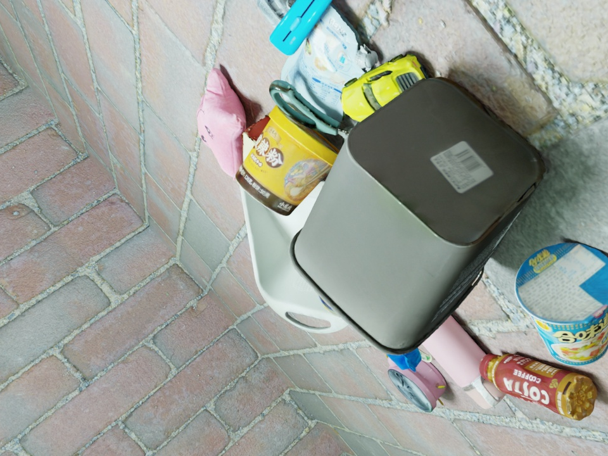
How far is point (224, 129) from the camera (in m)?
0.958
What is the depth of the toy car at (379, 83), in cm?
61.1
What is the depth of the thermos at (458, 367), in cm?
90.4
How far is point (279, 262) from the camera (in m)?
0.886
